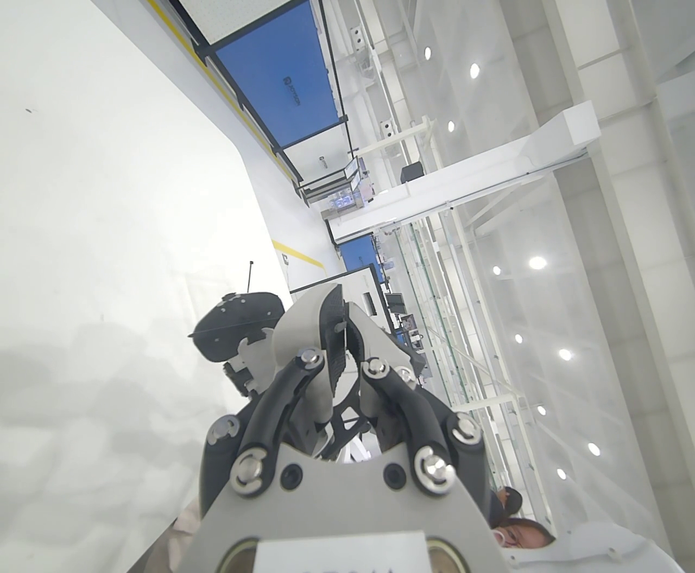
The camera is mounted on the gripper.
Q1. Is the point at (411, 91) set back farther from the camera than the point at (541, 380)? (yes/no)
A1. Yes.

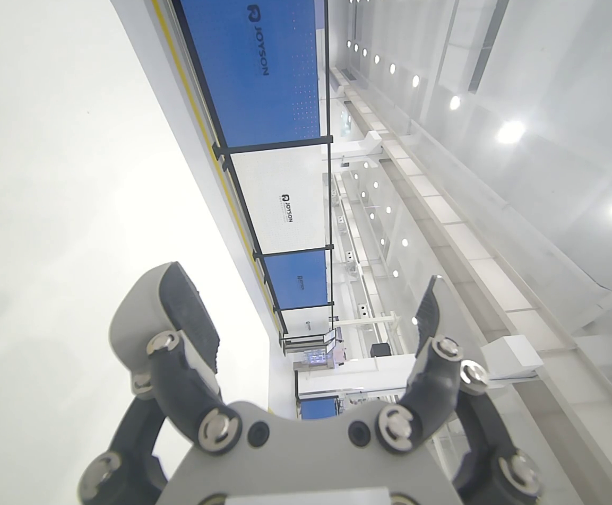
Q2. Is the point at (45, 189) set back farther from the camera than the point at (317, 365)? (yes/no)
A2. No.

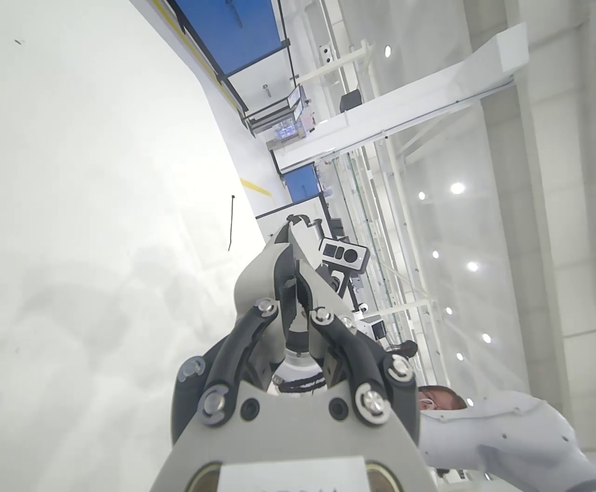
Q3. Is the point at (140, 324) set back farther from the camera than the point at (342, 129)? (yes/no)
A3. No.

